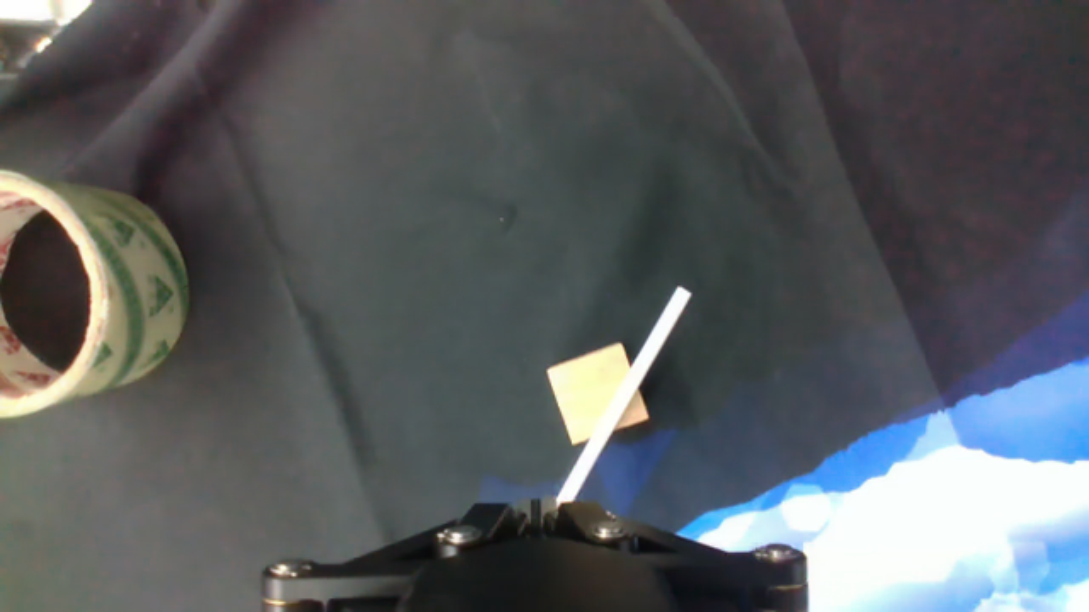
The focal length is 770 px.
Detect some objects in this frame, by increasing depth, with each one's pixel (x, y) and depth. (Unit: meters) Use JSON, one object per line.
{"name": "wooden block", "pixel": [584, 388], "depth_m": 0.283}
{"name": "tape roll", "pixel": [133, 267], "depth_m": 0.285}

